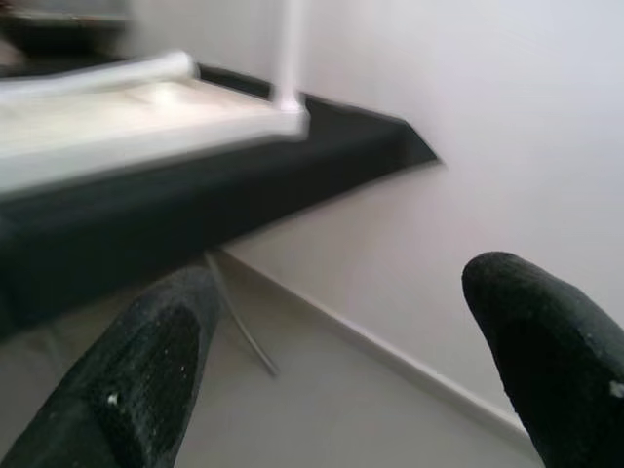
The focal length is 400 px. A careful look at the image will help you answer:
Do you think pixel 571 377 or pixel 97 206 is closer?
pixel 571 377

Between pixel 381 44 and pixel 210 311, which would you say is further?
pixel 381 44

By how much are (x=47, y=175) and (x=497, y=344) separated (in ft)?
1.449

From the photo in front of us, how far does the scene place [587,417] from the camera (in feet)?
0.201

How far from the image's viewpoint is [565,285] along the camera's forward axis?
3.03 inches

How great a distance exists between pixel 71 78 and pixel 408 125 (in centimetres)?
57.9

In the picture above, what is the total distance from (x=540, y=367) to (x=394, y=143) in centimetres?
68.1

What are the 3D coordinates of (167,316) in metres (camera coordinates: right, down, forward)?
(-0.027, 0.016, 0.072)

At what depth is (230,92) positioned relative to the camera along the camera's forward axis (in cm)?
70.0

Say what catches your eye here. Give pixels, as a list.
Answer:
- table (146, 107)

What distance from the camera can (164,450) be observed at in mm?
69

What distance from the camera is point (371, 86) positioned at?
0.786 meters

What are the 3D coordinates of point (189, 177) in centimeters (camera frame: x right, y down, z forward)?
(-13.8, -6.0, 44.4)

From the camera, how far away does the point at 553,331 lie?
0.224ft

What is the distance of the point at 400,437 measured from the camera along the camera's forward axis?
819 millimetres

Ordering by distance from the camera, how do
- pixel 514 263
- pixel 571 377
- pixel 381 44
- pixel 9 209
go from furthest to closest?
pixel 381 44 → pixel 9 209 → pixel 514 263 → pixel 571 377

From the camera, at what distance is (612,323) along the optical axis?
6.7 centimetres

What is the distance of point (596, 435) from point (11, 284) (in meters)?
0.399
